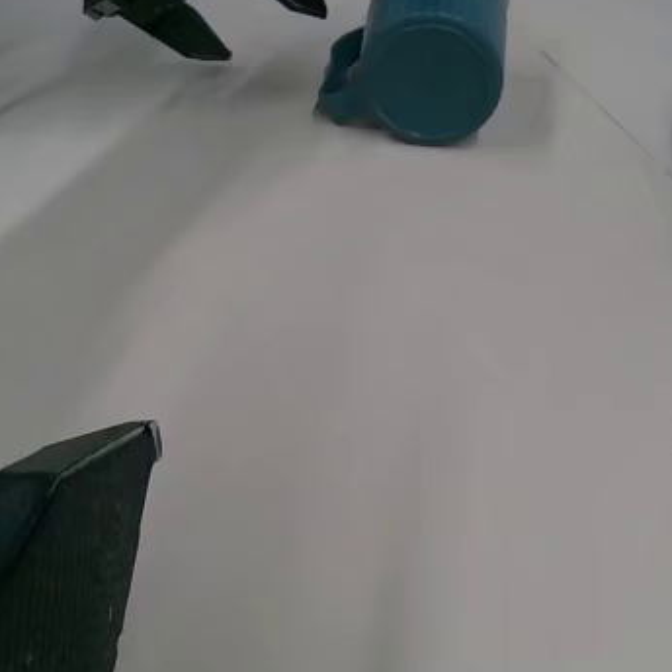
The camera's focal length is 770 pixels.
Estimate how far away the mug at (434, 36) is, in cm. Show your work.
Real size ~ 7.1 cm
Opposite edges: (365, 18), (505, 56)
Size in pixels = sqrt((505 - 365)**2 + (56 - 18)**2) = 145 px
Depth = focal length * real size / size in pixels = 770 * 7.1 / 145 = 37.7 cm
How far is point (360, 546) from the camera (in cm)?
24.6
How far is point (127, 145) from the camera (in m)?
0.389
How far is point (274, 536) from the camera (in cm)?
24.6
